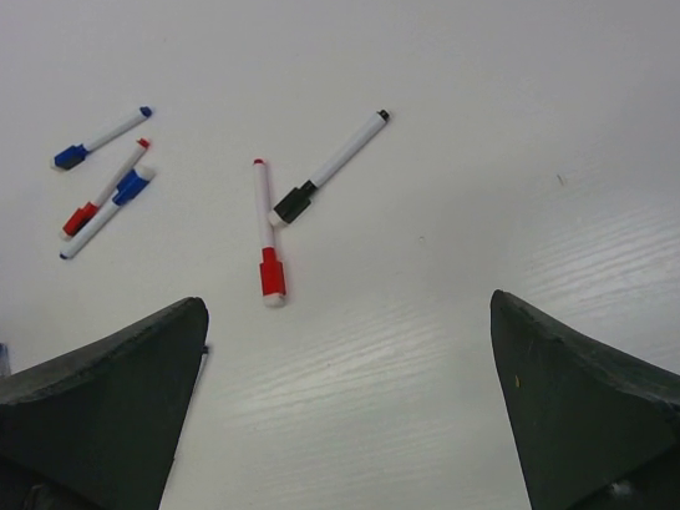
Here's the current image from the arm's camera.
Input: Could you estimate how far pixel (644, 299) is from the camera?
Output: 25.9 cm
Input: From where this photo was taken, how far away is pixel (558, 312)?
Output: 27.5 cm
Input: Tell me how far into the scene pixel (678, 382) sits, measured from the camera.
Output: 7.9 cm
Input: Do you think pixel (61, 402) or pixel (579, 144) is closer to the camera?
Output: pixel (61, 402)
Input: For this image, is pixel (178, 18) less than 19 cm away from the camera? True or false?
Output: false
